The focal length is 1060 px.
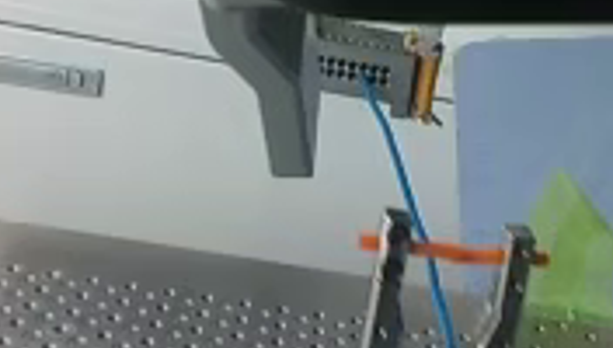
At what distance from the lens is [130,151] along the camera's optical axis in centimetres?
109.0

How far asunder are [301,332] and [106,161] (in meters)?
0.584

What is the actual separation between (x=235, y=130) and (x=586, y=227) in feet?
1.682

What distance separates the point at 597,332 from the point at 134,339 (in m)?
0.270

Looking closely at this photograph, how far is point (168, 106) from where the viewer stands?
107.7 centimetres

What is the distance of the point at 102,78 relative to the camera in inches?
42.17

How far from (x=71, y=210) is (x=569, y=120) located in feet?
1.670

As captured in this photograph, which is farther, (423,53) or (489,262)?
(423,53)

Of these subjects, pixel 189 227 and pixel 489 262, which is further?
pixel 189 227

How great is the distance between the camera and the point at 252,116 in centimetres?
107.7

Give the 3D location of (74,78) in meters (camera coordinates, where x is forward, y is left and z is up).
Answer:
(1.072, 0.227, 0.095)

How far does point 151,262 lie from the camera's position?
1.998 ft

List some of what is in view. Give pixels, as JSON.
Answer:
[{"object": "cable", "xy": [405, 189]}]

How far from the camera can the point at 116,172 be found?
1.096 metres

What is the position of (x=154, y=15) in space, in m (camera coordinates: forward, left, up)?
(1.137, 0.160, 0.168)

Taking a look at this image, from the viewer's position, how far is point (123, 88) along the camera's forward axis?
1073mm

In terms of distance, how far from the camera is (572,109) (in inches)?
40.00
